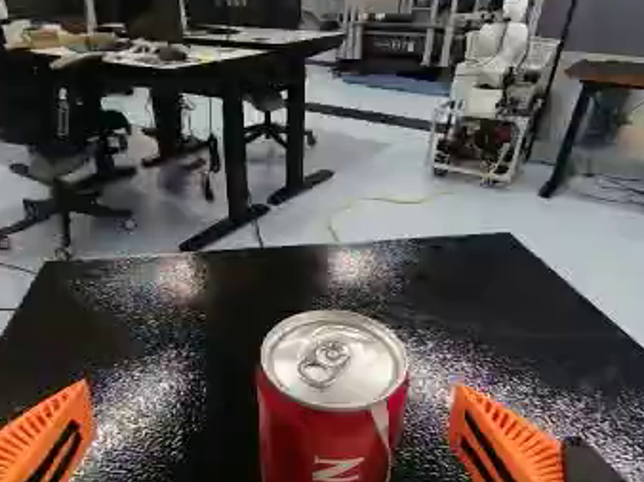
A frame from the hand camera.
Q: Estimate how far from the lens the black wheeled chair at pixel <33, 107> is. Answer in m. Just the number.
A: 1.67
Q: Estimate how far from the lens the spot at pixel <589, 4> is. Answer in m. Just the number.
A: 2.84
Q: Estimate how far from the lens the spot at pixel <555, 71> is. Answer in m. Just the number.
A: 2.95
Q: Estimate how far from the lens the spot at pixel <201, 185> is. Answer in m. Just the number.
A: 2.78
Q: Estimate how far from the lens the spot at pixel <105, 18> is. Answer in m. Just the number.
A: 2.40
Q: Estimate how far from the lens the spot at pixel <599, 202> is. Answer in m. Just the number.
A: 2.74
Q: camera to the spot at pixel <391, 214> distance pls
Answer in m. Just the number.
A: 2.47
